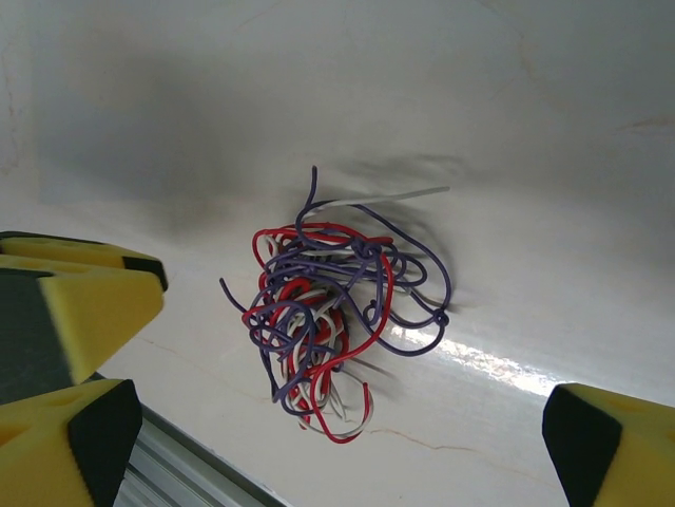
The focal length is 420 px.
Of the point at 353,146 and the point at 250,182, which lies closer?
the point at 353,146

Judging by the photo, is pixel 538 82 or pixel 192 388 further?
pixel 192 388

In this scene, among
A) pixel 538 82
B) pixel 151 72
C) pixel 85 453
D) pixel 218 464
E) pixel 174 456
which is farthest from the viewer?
pixel 174 456

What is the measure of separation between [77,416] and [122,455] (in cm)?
2.1

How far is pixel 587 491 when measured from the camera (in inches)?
3.11

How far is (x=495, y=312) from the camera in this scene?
0.15 m

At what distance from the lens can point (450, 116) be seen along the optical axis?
152 mm

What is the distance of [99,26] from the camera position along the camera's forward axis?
0.834 ft

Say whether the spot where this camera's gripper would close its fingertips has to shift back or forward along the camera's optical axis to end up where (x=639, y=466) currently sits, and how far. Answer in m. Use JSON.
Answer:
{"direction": "back", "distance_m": 0.028}

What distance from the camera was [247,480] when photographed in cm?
25.1

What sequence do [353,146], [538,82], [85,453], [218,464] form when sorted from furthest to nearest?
[218,464] > [353,146] > [538,82] > [85,453]

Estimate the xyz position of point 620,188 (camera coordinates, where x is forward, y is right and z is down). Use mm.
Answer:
(128, 89, -20)

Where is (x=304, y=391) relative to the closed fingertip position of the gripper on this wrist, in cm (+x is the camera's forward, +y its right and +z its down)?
(9.7, -1.6, 3.0)

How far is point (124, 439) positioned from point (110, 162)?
23.2 centimetres

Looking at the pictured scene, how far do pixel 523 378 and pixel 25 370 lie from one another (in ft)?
0.55

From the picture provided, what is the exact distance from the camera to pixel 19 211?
35.7 cm

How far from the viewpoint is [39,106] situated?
309 millimetres

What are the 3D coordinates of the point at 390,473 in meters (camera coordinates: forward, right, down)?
(0.192, 0.026, 0.103)

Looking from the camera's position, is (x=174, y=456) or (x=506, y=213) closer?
(x=506, y=213)

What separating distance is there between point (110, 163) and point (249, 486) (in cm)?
22.4

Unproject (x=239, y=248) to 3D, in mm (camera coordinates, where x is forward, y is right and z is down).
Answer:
(221, -51, -3)

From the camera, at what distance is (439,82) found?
152 mm

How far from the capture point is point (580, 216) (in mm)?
135

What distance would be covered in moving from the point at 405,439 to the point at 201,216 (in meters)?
0.16

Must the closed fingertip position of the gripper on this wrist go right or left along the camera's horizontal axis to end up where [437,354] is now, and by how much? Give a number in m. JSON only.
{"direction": "right", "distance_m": 0.040}

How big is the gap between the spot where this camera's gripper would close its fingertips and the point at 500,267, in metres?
0.09

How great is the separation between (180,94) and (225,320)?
128 millimetres
